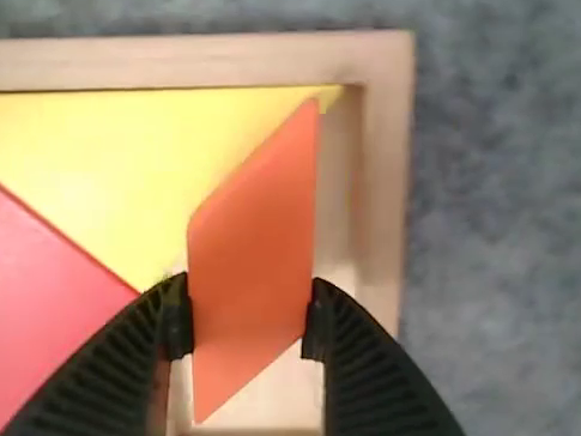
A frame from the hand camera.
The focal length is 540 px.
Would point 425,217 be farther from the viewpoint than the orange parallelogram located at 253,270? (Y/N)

Y

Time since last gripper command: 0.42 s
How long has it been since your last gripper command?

It has been 0.42 s since my last gripper command.

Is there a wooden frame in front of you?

Yes, a light wooden frame is in view.

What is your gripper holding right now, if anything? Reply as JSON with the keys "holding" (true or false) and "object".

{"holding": true, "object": "orange parallelogram piece"}

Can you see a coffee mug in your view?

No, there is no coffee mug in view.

